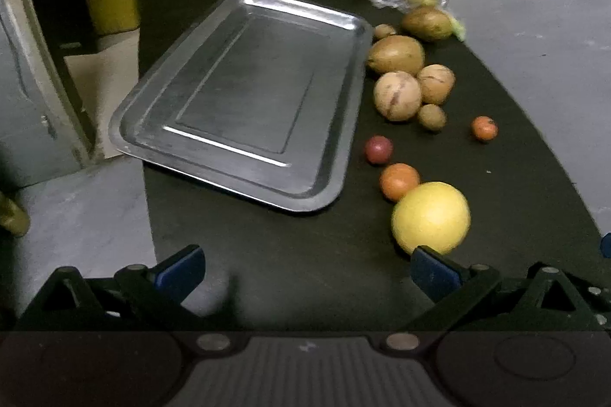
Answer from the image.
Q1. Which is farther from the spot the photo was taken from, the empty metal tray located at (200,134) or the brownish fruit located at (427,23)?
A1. The brownish fruit.

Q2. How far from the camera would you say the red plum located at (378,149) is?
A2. Approximately 27.0 cm.

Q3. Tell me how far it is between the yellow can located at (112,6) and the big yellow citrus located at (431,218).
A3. Approximately 174.8 cm.

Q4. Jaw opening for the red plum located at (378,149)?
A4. Approximately 2.5 cm.

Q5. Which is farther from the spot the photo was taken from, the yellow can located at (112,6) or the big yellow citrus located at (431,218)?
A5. The yellow can.

